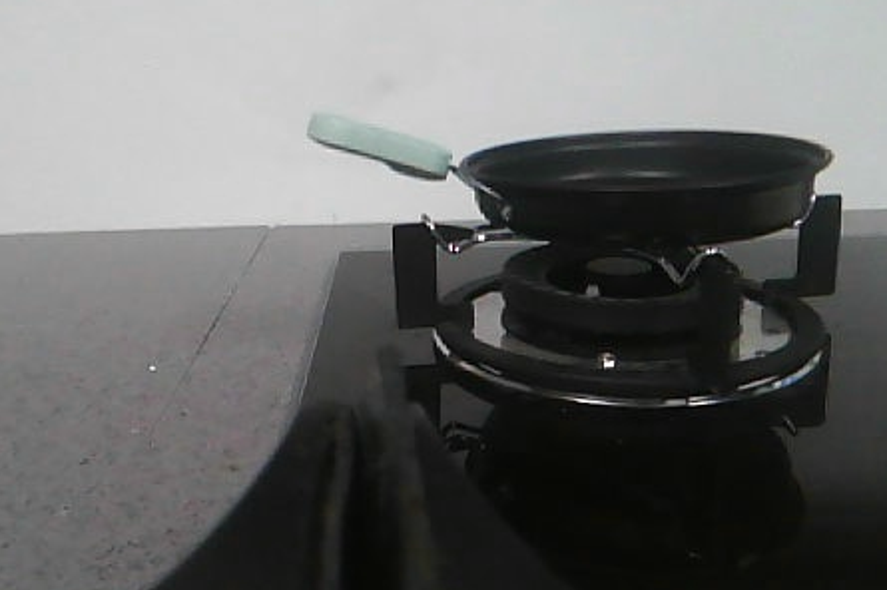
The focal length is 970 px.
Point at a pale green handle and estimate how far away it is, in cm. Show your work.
Pixel: (417, 158)
Edges: (310, 126), (450, 166)
Size in pixels = sqrt((450 - 310)^2 + (166 - 126)^2) = 146 px
Physical size: about 6.3 cm
Distance from the camera = focal length * physical size / size in pixels = 970 * 6.3 / 146 = 41.9 cm
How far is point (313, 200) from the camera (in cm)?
75.0
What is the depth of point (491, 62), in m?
0.71
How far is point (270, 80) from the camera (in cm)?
72.4
